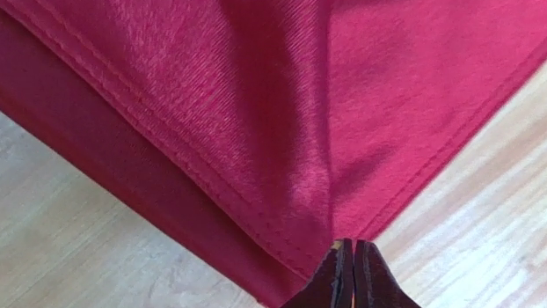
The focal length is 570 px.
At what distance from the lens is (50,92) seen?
0.494ft

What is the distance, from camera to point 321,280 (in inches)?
4.46

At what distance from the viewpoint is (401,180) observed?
187 millimetres

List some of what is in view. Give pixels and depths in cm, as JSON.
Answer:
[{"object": "napkin", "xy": [315, 34], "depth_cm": 16.4}]

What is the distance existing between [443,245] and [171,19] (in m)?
0.120

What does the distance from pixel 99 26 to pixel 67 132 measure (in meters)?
0.028

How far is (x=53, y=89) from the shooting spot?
0.150 metres

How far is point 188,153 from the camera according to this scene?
0.537ft

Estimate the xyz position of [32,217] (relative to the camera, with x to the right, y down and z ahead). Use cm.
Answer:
(-6.2, 1.7, 15.8)

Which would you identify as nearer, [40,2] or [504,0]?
[40,2]

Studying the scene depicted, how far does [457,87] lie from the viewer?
0.182m

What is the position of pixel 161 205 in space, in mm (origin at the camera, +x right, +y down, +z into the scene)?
(-31, 15, 166)

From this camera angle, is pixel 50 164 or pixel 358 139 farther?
pixel 358 139

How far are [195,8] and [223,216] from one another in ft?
0.195

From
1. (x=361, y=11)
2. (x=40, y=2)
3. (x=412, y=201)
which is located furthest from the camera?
(x=412, y=201)

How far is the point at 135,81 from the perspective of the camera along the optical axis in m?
0.155

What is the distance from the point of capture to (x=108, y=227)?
0.541 feet

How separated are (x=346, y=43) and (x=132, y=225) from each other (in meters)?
0.080
